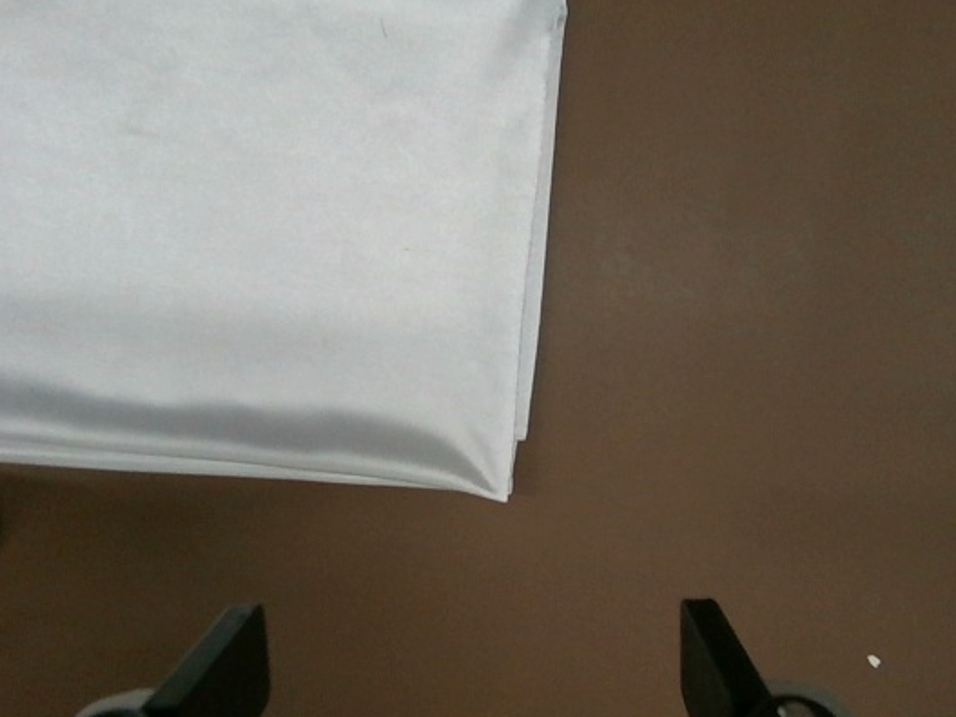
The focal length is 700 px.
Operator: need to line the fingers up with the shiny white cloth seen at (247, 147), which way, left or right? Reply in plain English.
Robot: It's left for the shiny white cloth.
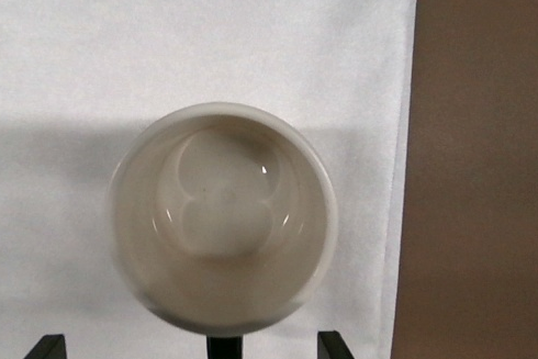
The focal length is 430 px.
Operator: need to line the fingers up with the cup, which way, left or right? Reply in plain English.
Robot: It's right for the cup.
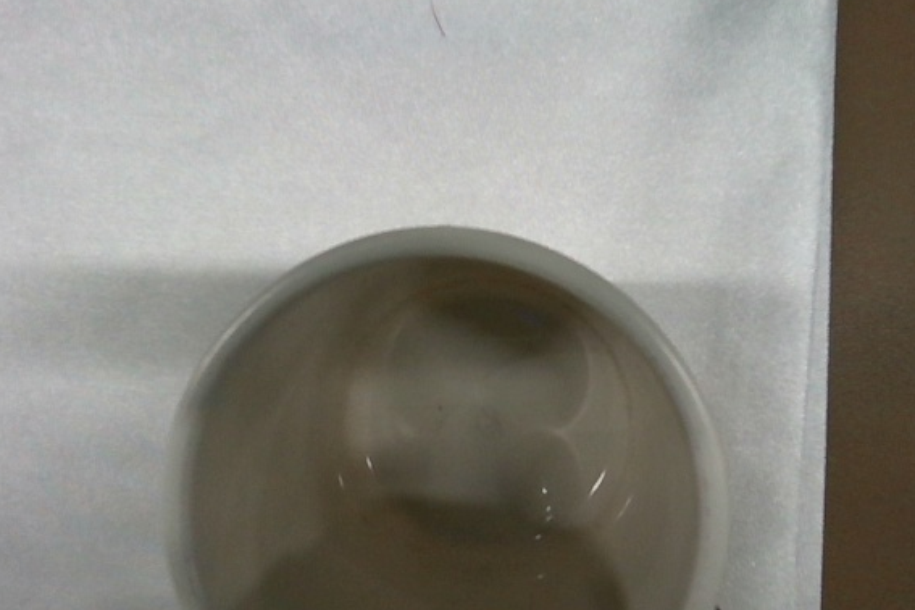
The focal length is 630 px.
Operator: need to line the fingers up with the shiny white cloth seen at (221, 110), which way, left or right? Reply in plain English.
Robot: It's left for the shiny white cloth.
